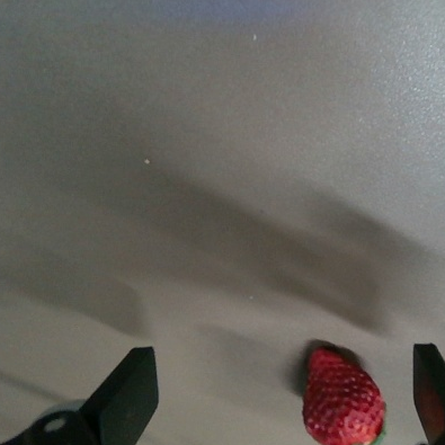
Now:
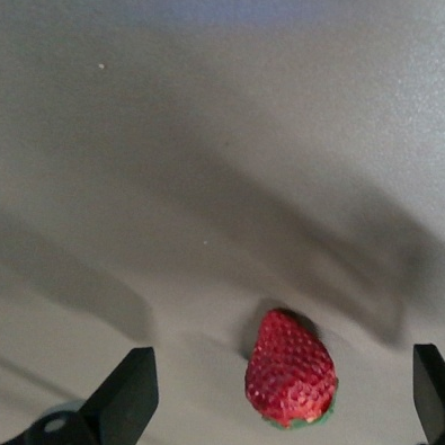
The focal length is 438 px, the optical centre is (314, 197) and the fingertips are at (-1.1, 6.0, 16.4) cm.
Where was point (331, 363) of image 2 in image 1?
[377, 389]
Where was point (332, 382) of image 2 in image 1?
[381, 406]
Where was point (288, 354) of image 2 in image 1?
[339, 387]
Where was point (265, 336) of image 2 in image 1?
[314, 372]
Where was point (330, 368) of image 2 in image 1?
[377, 395]
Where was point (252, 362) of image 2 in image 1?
[308, 398]
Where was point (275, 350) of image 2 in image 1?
[327, 385]
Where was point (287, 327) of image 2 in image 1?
[333, 362]
